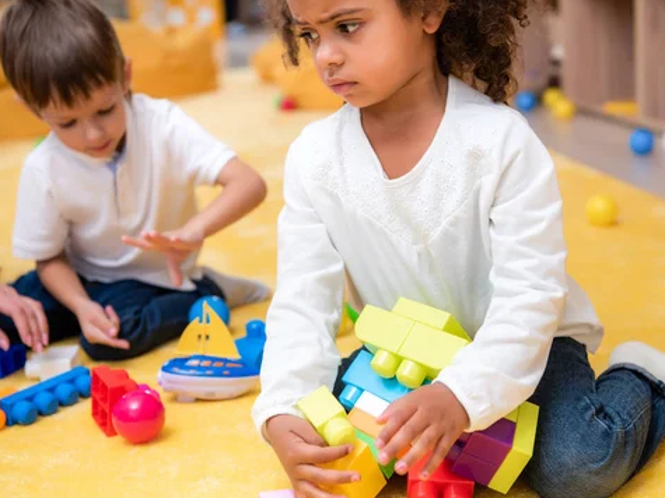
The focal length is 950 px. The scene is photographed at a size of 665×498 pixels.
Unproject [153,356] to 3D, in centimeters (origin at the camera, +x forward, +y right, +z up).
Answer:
(137, -26, -15)

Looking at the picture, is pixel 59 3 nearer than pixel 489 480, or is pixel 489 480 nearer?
pixel 489 480

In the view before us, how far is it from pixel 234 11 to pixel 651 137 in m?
3.65

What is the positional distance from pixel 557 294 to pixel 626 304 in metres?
0.55

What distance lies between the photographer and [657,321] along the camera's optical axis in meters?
1.33

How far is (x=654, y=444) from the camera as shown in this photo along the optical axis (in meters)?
0.97

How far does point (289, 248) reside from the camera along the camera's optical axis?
1.02 m

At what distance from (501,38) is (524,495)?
18.3 inches

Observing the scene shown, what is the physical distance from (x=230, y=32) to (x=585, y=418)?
4.77 meters

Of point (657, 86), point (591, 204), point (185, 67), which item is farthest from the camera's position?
point (185, 67)

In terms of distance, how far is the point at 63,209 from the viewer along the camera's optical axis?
1.39 m

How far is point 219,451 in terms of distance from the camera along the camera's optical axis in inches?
41.8

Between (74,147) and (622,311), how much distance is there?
82 cm

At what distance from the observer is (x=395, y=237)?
988mm

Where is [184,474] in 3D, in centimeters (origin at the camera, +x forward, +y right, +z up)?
(101, -16, -24)

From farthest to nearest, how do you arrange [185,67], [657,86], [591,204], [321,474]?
[185,67] > [657,86] > [591,204] > [321,474]

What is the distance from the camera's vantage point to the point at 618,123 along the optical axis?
273 cm

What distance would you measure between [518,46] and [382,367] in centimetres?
39

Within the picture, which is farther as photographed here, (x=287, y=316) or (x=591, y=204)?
(x=591, y=204)

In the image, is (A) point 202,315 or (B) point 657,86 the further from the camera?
(B) point 657,86

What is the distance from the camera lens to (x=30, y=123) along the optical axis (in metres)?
3.08

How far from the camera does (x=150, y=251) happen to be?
1.42 meters

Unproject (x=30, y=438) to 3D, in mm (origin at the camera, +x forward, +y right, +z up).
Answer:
(1127, -356, -223)
